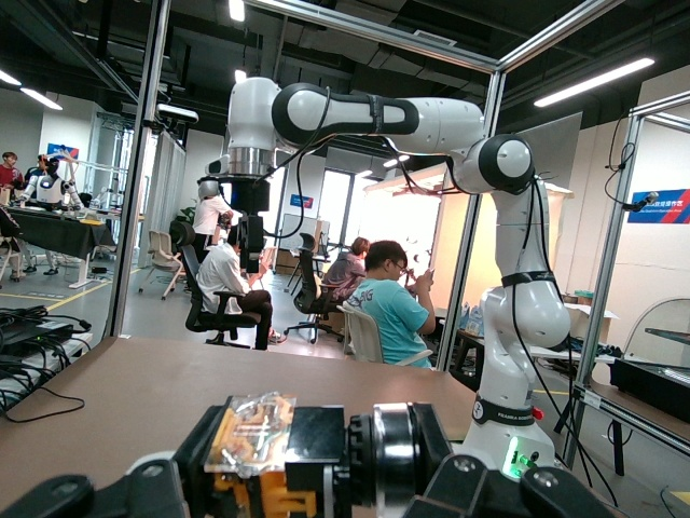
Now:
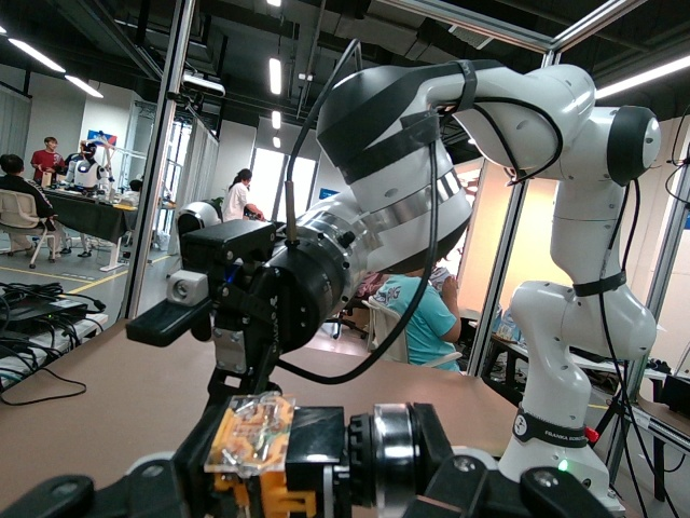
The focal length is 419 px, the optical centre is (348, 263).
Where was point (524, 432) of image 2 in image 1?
[481, 415]
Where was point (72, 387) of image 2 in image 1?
[70, 403]
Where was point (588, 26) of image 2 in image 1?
[526, 51]
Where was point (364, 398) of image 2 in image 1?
[346, 398]
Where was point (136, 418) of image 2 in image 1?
[134, 427]
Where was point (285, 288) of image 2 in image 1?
moved
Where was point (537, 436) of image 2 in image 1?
[491, 418]
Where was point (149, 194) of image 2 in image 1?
[130, 212]
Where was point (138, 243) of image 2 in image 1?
[121, 260]
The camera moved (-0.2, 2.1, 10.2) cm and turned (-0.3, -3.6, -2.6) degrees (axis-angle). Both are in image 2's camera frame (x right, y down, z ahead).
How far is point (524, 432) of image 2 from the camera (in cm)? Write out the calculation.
In image 1: (481, 415)
Lens distortion: small
Corrected for the turn = (481, 415) rotated by (0.3, 3.6, 2.6) degrees = (503, 422)
Disparity in x = 503 − 524 = -21 px
Pixels from centre = 503 − 348 = 155 px
Depth = (focal length × move right − pixels from centre × move ahead) / disparity = (419 × (-0.2) − 155 × 10.2) / (-21) = (-83.8 − 1581) / (-21) = -1664.8 / (-21) = 79.3 cm
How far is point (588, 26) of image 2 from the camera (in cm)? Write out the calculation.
In image 1: (526, 51)
Lens distortion: small
Corrected for the turn = (526, 51) rotated by (0.3, 3.6, 2.6) degrees = (568, 51)
Disparity in y = 51 − 26 = 25 px
Pixels from centre = 51 − 263 = -212 px
Depth = (focal length × move down − pixels from centre × move ahead) / disparity = (419 × 2.1 − (-212) × 10.2) / 25 = (879.9 − (-2162.4)) / 25 = 3042.3 / 25 = 121.7 cm
